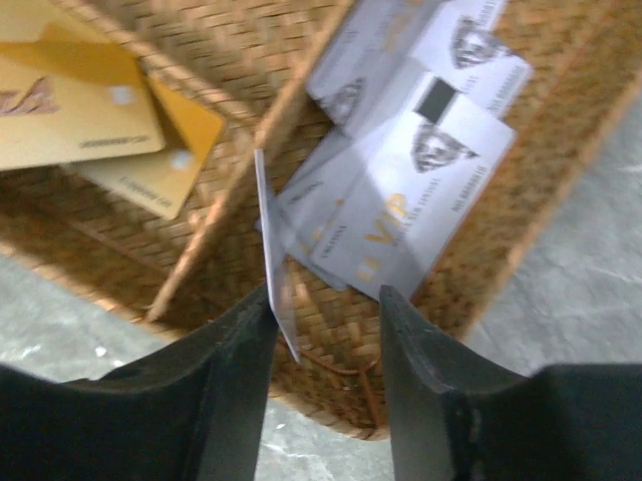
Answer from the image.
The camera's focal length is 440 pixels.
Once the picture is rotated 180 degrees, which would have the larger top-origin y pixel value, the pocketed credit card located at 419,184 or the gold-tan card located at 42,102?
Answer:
the gold-tan card
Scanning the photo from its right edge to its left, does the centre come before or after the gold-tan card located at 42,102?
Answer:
before
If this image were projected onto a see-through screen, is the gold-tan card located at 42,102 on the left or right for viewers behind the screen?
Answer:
right
